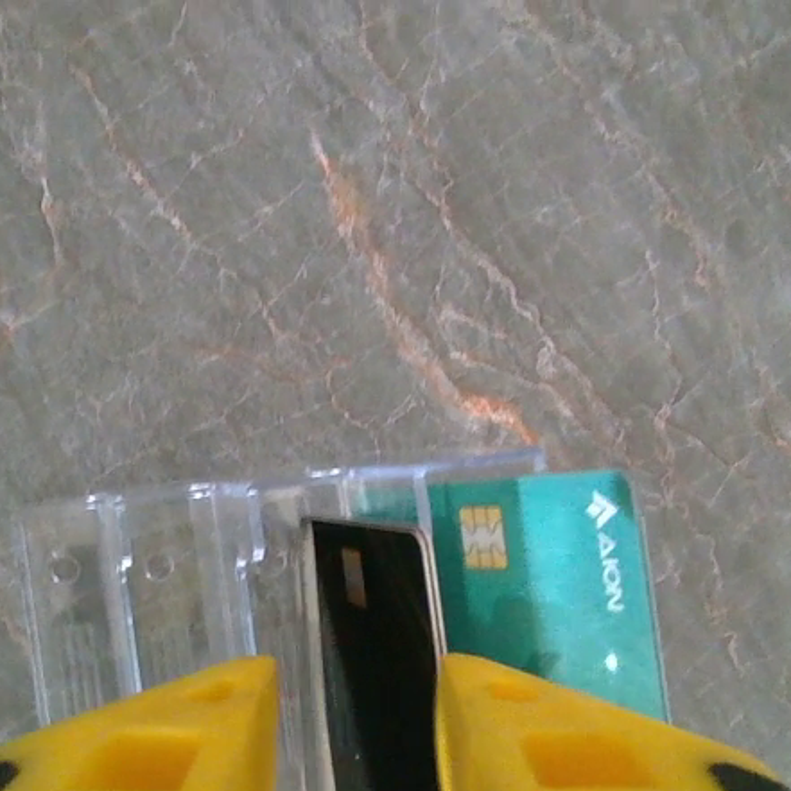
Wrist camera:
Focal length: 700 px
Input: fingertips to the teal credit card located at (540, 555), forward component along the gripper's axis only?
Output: About 2.5 cm.
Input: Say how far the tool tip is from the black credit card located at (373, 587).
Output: Estimated at 3.5 cm.
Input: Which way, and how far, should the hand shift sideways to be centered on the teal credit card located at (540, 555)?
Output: 2.9 cm to the right, roughly.
